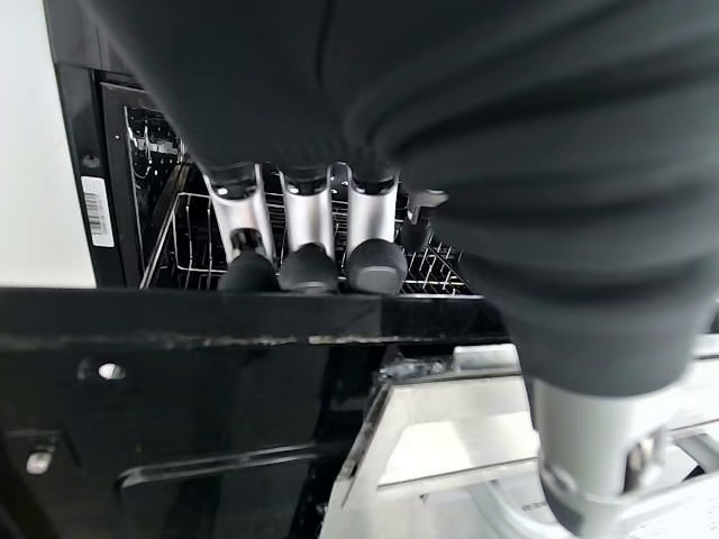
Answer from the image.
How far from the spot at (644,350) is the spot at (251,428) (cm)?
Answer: 10.5
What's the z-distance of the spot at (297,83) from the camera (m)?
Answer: 0.065
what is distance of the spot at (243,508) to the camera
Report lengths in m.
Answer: 0.141
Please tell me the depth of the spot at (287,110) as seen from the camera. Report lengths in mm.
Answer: 72
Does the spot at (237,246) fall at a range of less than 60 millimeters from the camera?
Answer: no
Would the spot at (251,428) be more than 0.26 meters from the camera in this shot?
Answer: no
